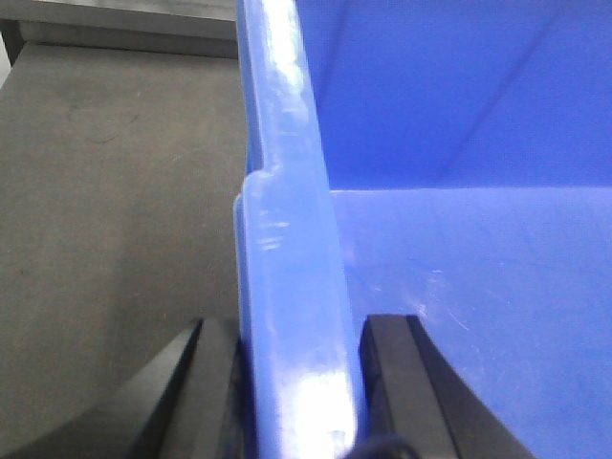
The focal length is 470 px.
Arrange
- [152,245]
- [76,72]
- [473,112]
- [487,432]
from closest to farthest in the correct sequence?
[487,432] → [473,112] → [152,245] → [76,72]

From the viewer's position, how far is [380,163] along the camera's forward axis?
315mm

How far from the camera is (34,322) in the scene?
0.50 metres

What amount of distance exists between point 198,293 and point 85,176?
250mm

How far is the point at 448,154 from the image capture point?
0.32 m

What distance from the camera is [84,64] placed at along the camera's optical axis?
2.628 ft

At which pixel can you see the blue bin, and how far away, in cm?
(459,288), 30.7 cm

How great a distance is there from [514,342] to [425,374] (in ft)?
0.80

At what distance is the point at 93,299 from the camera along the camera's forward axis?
1.741 ft

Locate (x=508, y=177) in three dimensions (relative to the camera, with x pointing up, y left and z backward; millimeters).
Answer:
(23, -155, -345)

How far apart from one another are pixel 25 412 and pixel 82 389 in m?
0.05

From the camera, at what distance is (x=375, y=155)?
0.31 meters

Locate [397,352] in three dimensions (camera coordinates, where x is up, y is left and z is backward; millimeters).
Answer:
(-27, -19, -89)

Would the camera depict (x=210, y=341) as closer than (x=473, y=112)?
Yes

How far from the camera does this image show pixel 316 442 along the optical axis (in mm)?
76

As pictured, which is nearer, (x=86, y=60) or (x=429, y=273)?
(x=429, y=273)

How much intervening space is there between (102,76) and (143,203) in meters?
0.29

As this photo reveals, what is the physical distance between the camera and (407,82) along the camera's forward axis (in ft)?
0.83
